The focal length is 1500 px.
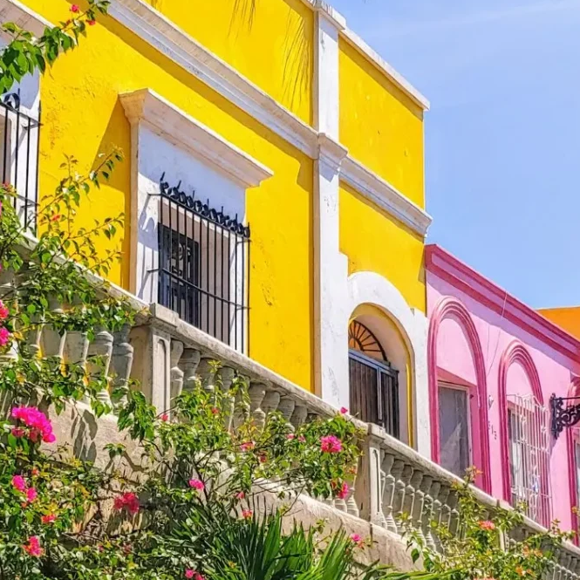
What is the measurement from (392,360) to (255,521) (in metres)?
7.15

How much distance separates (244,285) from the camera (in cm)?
1108

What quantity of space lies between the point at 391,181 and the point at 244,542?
7.77 meters

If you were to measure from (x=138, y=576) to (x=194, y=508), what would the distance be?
62cm

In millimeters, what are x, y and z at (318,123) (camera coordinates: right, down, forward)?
(239, -1381, 12473)

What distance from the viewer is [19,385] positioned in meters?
5.84

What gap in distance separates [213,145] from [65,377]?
199 inches

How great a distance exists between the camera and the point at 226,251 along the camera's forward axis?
35.8ft

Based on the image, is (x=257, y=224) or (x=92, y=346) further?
(x=257, y=224)

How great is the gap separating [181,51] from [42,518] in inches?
226

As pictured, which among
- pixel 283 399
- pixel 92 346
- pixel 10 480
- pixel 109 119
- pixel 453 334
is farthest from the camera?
pixel 453 334

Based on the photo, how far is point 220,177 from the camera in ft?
35.9

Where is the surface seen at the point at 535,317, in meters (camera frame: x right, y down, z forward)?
(2.82, 0.31, 17.11)

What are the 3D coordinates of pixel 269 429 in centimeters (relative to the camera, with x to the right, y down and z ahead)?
(-10, 68, 734)

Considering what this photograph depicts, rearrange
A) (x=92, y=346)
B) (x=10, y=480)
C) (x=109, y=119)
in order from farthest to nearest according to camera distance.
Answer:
1. (x=109, y=119)
2. (x=92, y=346)
3. (x=10, y=480)

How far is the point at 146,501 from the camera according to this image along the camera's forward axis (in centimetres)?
680

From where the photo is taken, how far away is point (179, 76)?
1077 centimetres

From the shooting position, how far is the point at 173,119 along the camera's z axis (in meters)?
10.4

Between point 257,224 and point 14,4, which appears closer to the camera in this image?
point 14,4

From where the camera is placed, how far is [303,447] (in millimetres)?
7252

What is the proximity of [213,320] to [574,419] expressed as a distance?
26.1 feet

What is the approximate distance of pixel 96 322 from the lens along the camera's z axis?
6013 mm
